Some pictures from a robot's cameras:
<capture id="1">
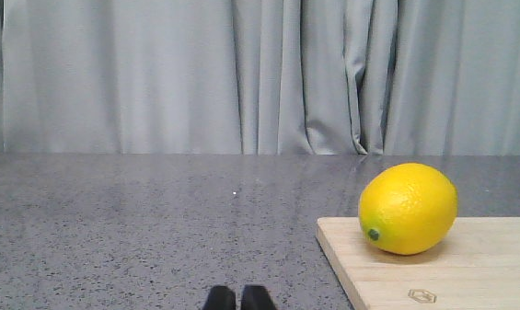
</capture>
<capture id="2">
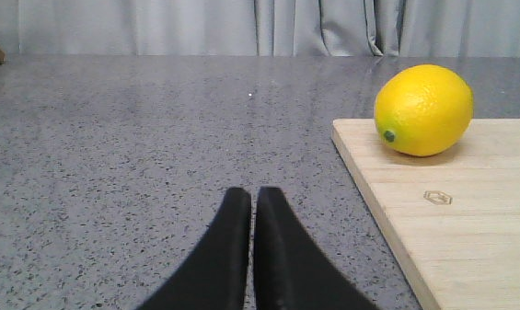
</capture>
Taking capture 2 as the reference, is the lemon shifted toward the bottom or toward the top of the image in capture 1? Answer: Toward the bottom.
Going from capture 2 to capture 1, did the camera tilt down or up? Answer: Up.
